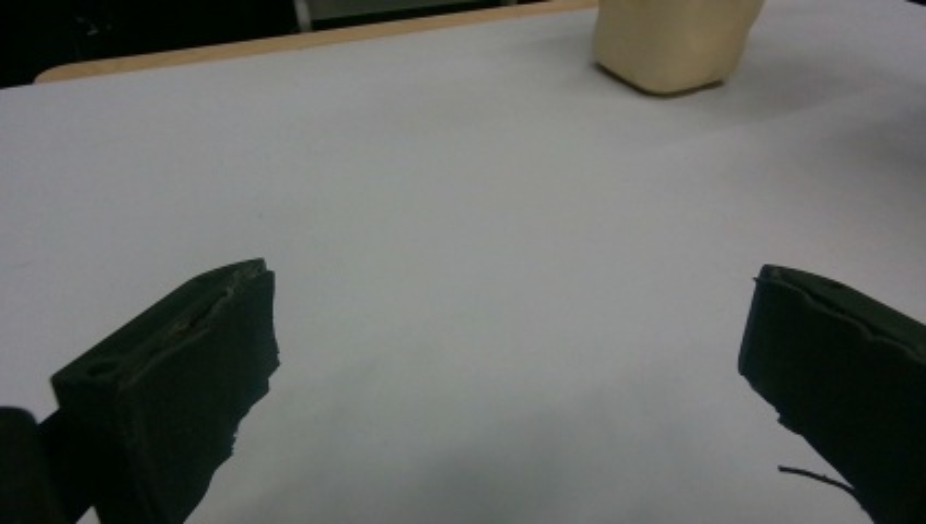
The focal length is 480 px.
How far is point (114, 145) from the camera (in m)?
0.27
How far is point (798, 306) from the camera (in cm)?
7.7
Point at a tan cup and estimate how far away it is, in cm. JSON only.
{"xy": [669, 42], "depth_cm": 29.3}
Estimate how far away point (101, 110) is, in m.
0.30
